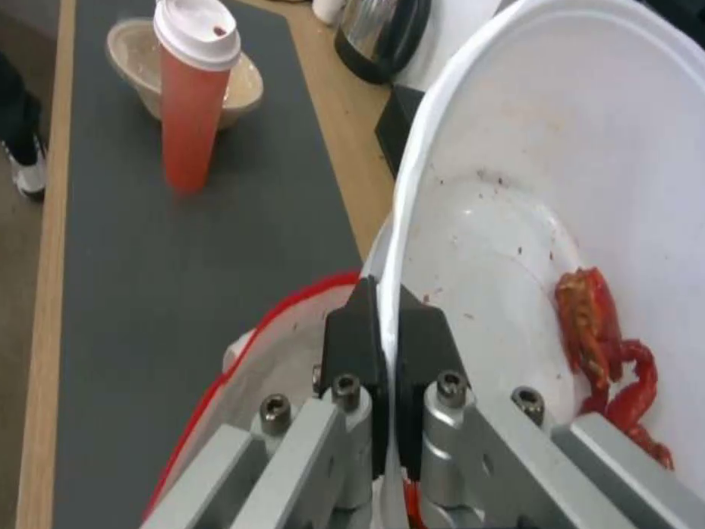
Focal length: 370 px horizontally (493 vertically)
**Question:** Need to know how much deeper the bowl at (554,166) is than point (439,457).
**Answer:** About 4.8 in

**Question:** From the camera's point of view, how much farther is point (35,156) than point (382,102)?
**Answer:** About 13.4 in

**Question:** Please compare point (43,149) and point (203,83) and say which is nearer to the camera.
**Answer:** Point (203,83)

**Question:** What's the distance to point (127,27) from the camera position?
**Answer:** About 20.8 in

**Question:** what depth is point (364,338) at
**Answer:** About 4.2 in

